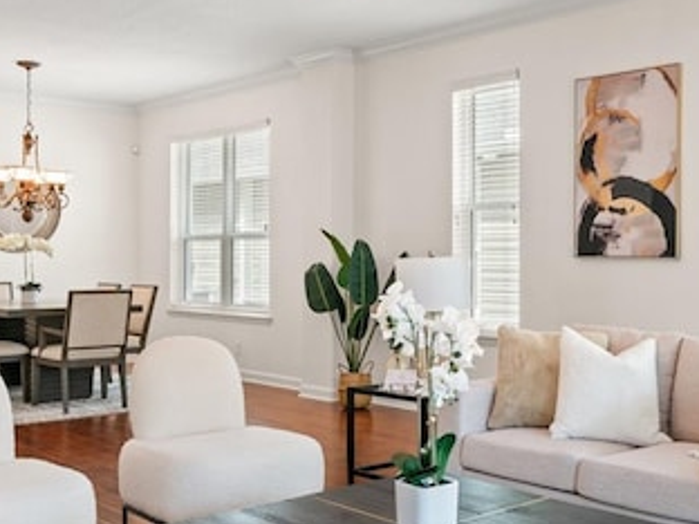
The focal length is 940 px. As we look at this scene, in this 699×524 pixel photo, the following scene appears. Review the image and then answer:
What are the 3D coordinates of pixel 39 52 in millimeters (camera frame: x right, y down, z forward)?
(-2520, -1712, 7905)

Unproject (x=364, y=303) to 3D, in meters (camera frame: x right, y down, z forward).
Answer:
(0.12, 0.32, 7.23)

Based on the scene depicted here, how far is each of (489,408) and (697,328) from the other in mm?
1692

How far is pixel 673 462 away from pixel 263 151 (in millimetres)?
6228

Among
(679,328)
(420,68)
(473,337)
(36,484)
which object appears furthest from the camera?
(420,68)

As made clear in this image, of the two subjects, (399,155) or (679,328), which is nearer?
(679,328)

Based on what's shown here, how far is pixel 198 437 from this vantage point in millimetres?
3945

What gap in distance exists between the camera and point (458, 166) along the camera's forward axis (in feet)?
22.4

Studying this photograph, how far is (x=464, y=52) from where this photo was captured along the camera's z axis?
6.74m

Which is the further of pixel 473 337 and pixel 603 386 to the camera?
pixel 603 386

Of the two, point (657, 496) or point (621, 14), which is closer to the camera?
point (657, 496)

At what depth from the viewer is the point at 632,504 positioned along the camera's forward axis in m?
3.32

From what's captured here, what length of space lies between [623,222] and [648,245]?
0.23 m

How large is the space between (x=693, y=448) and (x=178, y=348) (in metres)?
2.18

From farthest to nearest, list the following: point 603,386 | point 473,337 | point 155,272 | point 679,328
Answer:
point 155,272
point 679,328
point 603,386
point 473,337

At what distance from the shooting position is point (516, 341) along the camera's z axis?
14.1 feet

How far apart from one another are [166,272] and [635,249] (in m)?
6.00

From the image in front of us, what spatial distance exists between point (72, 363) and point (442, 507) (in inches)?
208

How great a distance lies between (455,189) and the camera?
6830 millimetres

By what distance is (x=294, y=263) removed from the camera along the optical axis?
8432 millimetres

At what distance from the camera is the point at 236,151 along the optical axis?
932 cm

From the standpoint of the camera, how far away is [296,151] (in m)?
8.48

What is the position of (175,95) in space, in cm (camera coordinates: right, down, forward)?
(-178, -173, 990)
